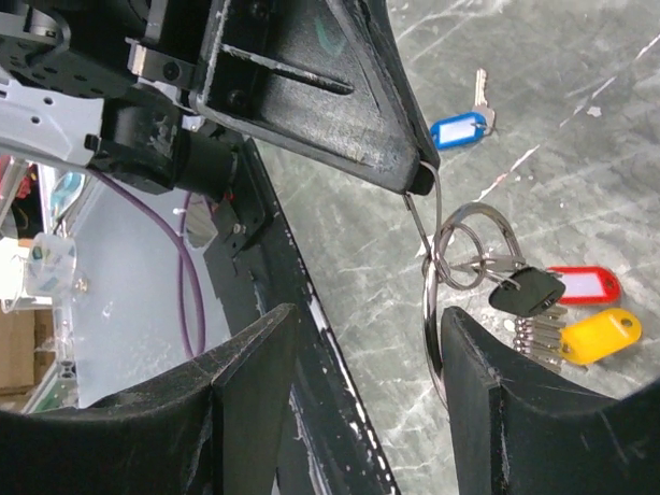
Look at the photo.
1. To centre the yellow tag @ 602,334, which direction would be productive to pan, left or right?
right
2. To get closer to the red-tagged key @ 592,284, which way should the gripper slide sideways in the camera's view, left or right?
right
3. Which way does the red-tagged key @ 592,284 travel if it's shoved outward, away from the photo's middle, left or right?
right
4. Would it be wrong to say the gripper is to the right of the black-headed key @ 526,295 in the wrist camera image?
yes
